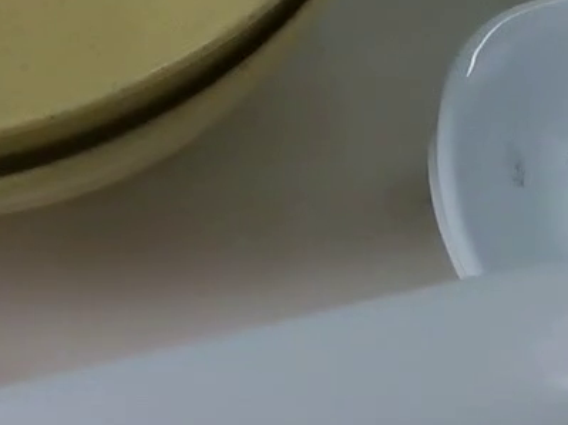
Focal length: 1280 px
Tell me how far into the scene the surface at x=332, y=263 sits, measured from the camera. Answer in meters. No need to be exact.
~0.36 meters

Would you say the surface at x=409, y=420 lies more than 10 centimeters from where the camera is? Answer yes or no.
yes

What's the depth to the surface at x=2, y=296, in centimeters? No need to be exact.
~37 centimeters

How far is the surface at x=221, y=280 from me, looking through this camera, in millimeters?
~366 millimeters

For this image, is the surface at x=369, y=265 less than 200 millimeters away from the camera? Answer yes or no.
no

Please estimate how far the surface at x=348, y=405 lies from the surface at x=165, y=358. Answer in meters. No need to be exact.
~0.03 meters

